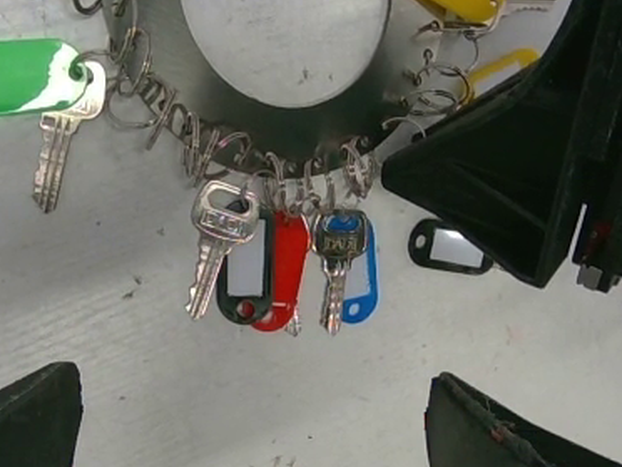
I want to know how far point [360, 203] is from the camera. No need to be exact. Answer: around 0.28 m
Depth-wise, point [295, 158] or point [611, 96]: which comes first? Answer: point [611, 96]
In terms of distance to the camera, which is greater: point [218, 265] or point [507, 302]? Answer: point [507, 302]
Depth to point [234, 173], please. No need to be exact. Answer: around 0.25 m
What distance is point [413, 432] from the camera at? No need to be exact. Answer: around 0.31 m
